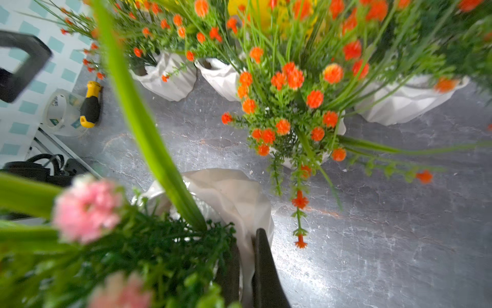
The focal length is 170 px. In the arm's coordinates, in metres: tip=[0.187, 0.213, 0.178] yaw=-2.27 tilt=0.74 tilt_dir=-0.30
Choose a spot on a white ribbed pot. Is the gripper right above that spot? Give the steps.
White ribbed pot: at (221, 75)
Where the gripper would land: (243, 247)
Gap right in the picture: about -0.064 m
Gap up in the picture: about 0.167 m
Picture right, in the arm's axes = (cos(yaw), sin(yaw)) = (cos(-2.27), sin(-2.27)) = (-0.644, -0.765)
Picture up, in the arm's axes = (-sin(yaw), cos(yaw)) = (0.765, -0.644)
Move = gap right * picture right + gap up * picture up = -0.064 * (-0.644, -0.765) + 0.167 * (0.765, -0.644) = (0.169, -0.059) m
Target = tip + move = (0.187, 0.213) + (0.169, -0.059) = (0.356, 0.154) m
Distance to move = sqrt(0.169^2 + (-0.059)^2) = 0.179 m
Lined up (within 0.02 m)? 0.179 >= 0.02, so no
